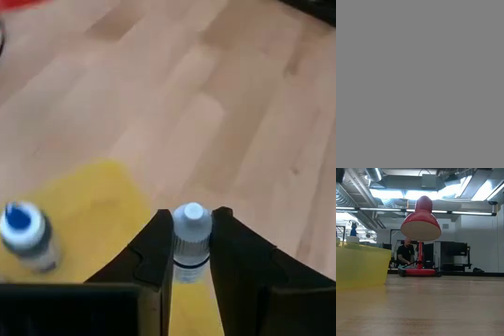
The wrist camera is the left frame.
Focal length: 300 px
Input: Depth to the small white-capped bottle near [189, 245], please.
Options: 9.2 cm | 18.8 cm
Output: 9.2 cm
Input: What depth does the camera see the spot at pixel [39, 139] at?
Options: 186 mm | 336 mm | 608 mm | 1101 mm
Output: 336 mm
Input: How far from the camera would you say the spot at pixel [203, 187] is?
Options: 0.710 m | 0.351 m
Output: 0.351 m
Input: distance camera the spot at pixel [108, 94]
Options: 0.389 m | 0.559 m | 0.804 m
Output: 0.389 m
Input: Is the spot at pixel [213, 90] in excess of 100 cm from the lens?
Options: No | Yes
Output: No
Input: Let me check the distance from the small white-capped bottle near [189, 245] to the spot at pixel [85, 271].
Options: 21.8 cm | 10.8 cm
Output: 21.8 cm
